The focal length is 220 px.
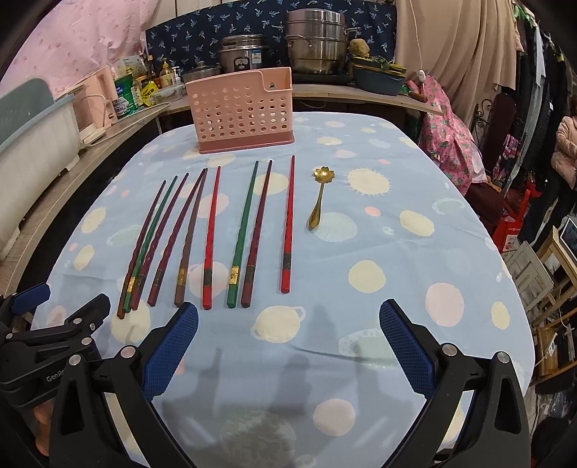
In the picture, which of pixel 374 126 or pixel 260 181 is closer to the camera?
pixel 260 181

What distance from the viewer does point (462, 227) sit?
231 millimetres

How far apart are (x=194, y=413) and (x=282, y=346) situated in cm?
9.1

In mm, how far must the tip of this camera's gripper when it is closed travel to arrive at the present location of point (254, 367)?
66

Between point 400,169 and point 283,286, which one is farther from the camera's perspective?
point 400,169

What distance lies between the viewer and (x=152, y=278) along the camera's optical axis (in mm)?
202

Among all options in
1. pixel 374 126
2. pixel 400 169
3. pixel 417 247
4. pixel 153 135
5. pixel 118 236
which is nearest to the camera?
pixel 417 247

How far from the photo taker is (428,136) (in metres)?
0.768

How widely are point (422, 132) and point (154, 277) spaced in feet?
3.562

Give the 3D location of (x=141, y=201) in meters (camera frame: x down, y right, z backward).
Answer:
(-0.066, -0.237, -0.296)

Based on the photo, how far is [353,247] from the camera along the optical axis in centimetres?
22.0

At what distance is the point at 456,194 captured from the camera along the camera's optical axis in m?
0.280

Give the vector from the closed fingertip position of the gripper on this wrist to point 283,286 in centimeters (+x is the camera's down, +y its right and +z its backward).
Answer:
(0.1, -0.7, -6.1)

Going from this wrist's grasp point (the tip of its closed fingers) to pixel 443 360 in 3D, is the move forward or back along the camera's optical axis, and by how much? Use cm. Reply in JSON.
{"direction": "back", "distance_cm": 7.1}

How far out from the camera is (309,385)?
5.38 inches

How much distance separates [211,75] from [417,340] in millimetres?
1103

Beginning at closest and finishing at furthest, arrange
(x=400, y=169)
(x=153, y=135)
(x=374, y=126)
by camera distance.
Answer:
(x=400, y=169)
(x=374, y=126)
(x=153, y=135)

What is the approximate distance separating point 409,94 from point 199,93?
3.176ft

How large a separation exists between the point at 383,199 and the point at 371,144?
0.588 ft

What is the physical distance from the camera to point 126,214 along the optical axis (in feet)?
0.907

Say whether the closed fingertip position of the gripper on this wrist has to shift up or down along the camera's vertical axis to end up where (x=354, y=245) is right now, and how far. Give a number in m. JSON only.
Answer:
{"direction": "up", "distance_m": 0.033}

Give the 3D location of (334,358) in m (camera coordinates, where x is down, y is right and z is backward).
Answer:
(0.087, 0.033, -0.149)

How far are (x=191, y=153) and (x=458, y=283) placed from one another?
0.482 meters

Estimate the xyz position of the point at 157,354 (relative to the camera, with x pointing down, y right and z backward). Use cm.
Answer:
(4.2, -5.0, -6.6)

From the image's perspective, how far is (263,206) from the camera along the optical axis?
0.871ft

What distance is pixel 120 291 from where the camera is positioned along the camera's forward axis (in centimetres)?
19.0
